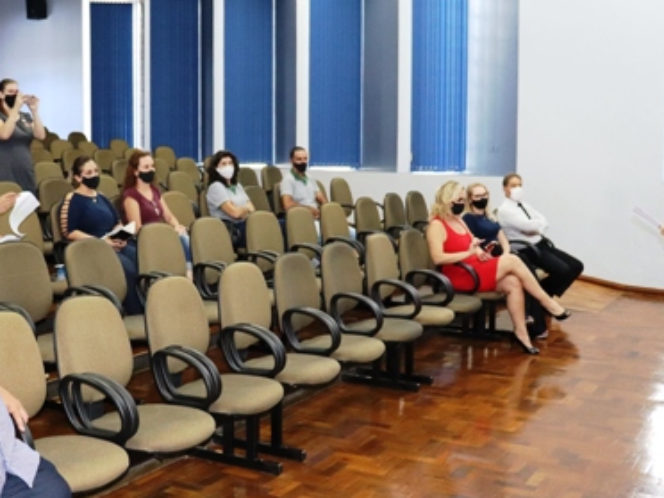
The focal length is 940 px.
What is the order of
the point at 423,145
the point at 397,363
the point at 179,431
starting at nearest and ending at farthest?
the point at 179,431
the point at 397,363
the point at 423,145

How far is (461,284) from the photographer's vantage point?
20.4 feet

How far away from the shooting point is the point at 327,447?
4270 millimetres

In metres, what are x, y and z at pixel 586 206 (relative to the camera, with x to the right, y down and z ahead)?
(2.32, -0.40, 8.89)

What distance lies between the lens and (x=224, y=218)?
7.02 m

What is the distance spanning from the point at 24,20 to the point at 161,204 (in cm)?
998

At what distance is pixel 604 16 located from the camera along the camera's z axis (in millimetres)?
8669

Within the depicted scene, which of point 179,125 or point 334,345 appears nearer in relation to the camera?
point 334,345

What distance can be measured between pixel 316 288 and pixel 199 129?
27.0 feet

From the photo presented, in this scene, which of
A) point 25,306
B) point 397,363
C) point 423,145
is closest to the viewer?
point 25,306

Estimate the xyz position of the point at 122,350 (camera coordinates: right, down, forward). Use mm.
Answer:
(-793, 385, 3504)

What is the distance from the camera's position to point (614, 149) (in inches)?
342

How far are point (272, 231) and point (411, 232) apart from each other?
94 centimetres

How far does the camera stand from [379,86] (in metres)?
10.7

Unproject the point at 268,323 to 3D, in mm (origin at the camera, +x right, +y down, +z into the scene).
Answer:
(-298, 351, 4402)

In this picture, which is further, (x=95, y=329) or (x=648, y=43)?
(x=648, y=43)

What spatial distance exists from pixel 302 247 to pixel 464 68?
14.3ft

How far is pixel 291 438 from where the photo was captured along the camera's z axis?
438 cm

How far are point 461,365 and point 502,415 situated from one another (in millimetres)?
1034

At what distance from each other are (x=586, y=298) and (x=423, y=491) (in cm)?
477

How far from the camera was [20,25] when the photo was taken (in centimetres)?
1458

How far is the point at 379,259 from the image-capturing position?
5.55 m

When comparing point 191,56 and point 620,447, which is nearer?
point 620,447
